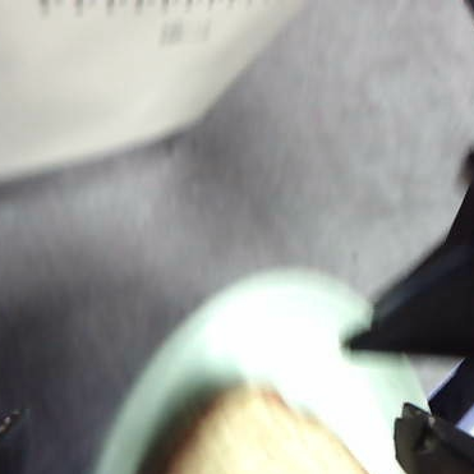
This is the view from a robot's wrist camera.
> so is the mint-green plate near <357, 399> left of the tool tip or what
no
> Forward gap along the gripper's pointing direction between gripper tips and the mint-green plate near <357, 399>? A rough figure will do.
0.15 m
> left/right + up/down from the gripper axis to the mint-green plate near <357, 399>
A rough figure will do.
right by 0.07 m; down by 0.08 m
